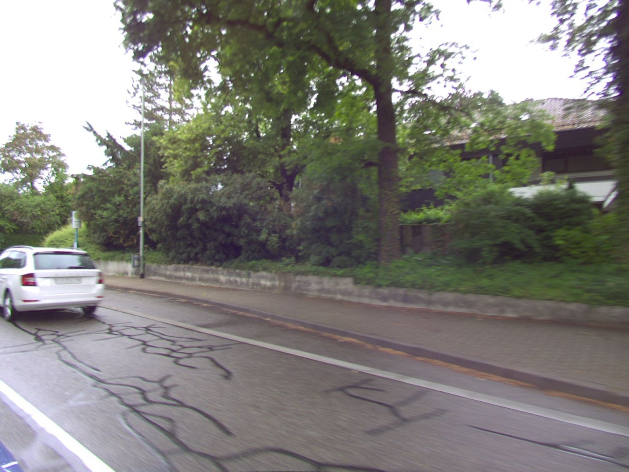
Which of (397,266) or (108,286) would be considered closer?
(108,286)

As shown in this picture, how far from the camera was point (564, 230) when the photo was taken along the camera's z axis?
29.2ft

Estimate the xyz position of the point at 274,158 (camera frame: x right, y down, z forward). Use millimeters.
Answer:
(-1715, -3229, 16671)

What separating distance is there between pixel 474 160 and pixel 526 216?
4.63 metres

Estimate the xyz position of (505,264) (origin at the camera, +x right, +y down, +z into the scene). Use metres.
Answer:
(4.57, 0.68, 9.77)

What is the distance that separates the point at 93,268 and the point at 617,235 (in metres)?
10.2

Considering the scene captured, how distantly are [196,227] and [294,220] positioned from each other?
172 inches

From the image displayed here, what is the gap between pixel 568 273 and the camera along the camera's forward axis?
27.1 ft

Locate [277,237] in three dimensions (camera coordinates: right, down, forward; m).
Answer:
(-1.21, 0.06, 12.48)

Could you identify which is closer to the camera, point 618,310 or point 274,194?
point 618,310

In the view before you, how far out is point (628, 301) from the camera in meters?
6.95

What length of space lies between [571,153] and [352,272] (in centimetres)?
1639

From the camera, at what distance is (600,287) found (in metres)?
7.35

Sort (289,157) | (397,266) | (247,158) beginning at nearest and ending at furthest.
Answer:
(397,266) < (289,157) < (247,158)

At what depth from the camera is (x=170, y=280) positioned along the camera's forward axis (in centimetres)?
1571

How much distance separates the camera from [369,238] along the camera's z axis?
10.7 m

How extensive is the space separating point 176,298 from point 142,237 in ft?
20.1

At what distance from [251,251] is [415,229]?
214 inches

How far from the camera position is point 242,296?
38.1ft

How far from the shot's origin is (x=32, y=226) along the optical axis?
32.2 metres

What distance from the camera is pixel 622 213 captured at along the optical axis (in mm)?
8488

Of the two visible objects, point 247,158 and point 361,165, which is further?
point 247,158

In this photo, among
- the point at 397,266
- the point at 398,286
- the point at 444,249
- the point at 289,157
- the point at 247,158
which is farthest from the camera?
the point at 247,158
